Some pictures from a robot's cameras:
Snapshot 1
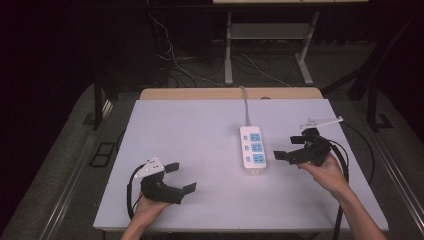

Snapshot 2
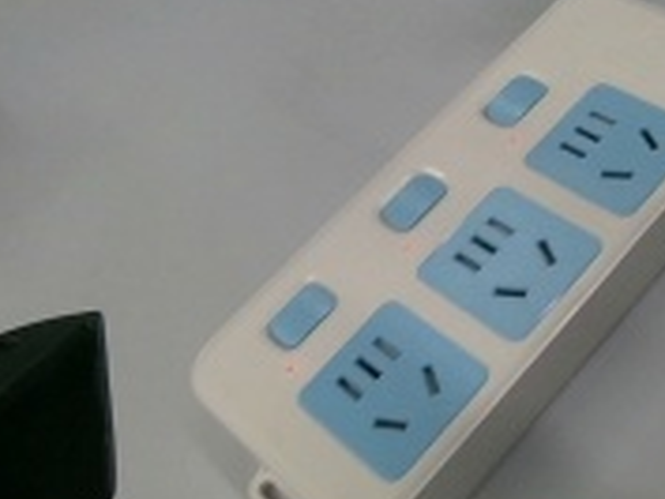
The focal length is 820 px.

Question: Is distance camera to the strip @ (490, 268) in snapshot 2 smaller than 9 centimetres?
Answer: no

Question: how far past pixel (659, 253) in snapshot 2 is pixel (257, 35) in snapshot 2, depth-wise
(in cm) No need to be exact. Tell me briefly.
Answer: 12 centimetres, approximately.

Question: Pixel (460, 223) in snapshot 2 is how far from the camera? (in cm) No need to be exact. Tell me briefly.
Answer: The camera is 21 centimetres from pixel (460, 223) in snapshot 2.

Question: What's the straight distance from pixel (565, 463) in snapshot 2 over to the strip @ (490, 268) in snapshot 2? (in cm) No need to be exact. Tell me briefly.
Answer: Straight line: 5 centimetres.

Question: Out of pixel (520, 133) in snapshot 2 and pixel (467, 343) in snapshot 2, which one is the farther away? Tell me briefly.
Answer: The more distant is pixel (520, 133) in snapshot 2.

